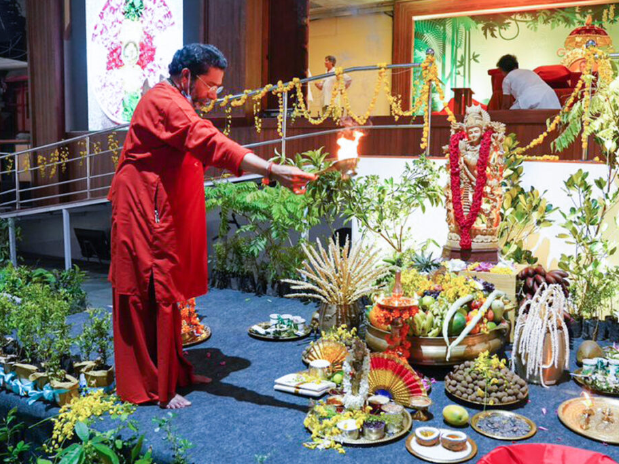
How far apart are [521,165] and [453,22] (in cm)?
676

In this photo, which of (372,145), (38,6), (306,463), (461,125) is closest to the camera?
(306,463)

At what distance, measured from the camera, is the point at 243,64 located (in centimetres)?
841

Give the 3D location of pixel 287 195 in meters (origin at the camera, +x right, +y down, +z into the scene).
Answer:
(-0.21, -0.34, 6.15)

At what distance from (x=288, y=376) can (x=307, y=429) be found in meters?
0.61

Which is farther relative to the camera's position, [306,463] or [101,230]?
[101,230]

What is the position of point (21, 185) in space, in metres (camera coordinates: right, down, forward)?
(-4.99, -0.81, 11.62)

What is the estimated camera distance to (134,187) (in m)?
3.23

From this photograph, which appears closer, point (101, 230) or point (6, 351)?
point (6, 351)

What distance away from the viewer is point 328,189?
562cm

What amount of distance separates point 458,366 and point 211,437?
1440mm

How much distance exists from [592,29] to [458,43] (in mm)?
2765

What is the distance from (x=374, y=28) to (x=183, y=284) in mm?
9579

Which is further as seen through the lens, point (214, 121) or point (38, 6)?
point (38, 6)

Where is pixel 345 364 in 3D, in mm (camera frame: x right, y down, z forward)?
(181, 667, 3368)

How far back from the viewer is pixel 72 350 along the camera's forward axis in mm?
4372

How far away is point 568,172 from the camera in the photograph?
5.27 meters

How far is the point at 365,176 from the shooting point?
6216 mm

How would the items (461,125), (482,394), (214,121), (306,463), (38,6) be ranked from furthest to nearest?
(38,6)
(214,121)
(461,125)
(482,394)
(306,463)

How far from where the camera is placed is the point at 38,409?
3.46 metres

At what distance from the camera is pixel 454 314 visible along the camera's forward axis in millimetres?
3923

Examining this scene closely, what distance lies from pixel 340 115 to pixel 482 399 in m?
4.02

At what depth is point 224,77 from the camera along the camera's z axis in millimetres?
8694
